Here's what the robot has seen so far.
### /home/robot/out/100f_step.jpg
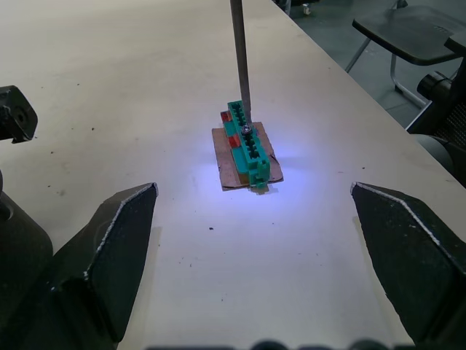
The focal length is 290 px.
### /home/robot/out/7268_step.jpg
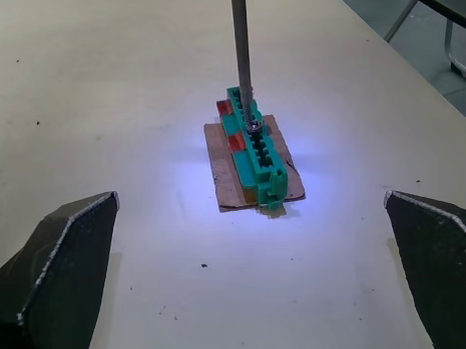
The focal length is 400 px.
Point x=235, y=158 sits 13 cm from the camera.
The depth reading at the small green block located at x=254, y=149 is 12 cm.
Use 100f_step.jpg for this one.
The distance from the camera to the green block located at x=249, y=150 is 13 cm.
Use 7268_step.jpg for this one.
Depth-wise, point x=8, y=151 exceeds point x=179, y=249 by 3 cm.
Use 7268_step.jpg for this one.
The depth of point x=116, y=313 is 10 cm.
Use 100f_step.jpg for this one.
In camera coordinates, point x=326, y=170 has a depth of 13 cm.
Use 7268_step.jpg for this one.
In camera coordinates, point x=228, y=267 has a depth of 11 cm.
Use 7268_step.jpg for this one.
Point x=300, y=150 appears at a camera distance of 14 cm.
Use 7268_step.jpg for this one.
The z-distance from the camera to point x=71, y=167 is 14 cm.
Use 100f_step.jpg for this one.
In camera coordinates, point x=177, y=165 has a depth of 14 cm.
